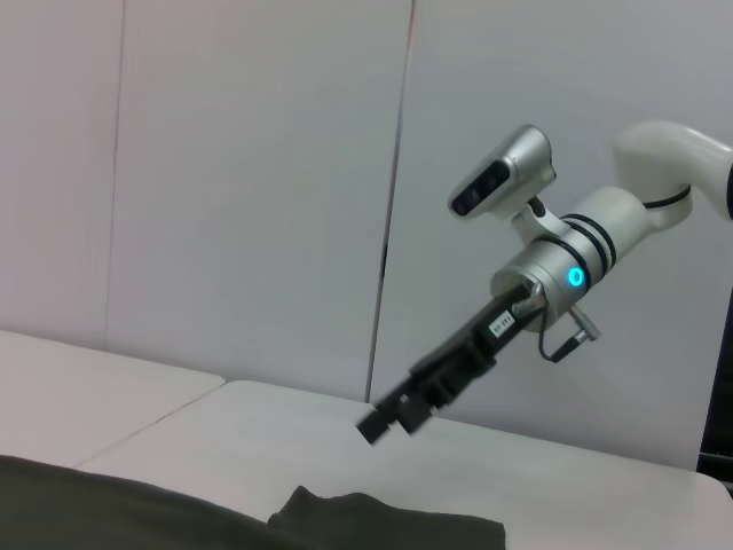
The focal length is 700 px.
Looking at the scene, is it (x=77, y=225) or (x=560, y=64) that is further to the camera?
(x=77, y=225)

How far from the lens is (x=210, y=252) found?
93.2 centimetres

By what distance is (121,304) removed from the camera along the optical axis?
3.203 ft

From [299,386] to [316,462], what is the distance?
0.235 meters

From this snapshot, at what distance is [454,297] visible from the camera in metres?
0.856

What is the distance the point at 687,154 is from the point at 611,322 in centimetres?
28.6

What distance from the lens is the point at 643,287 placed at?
0.803 meters

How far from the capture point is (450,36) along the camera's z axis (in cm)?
81.9

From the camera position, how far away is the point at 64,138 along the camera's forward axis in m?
0.965

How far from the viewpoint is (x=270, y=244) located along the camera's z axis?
2.981 ft

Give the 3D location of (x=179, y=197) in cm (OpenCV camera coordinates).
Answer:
(-23.9, -10.9, 93.3)

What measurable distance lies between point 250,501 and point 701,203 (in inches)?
22.58

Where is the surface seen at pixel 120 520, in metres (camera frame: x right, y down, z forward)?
(-0.182, 0.185, 0.539)

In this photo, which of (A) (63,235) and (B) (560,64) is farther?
(A) (63,235)

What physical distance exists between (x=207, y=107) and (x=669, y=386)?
25.93 inches

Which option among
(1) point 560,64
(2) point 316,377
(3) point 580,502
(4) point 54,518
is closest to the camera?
(4) point 54,518

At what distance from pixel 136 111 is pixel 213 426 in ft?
1.455

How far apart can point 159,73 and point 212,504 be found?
1.936 feet

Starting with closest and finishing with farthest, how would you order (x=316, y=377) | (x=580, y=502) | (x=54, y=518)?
(x=54, y=518), (x=580, y=502), (x=316, y=377)

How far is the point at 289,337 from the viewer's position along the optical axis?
0.918m

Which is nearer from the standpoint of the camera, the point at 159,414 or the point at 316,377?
the point at 159,414

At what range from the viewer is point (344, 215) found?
2.882 ft

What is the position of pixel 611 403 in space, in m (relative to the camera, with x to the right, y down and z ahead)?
(0.297, 0.147, 0.827)
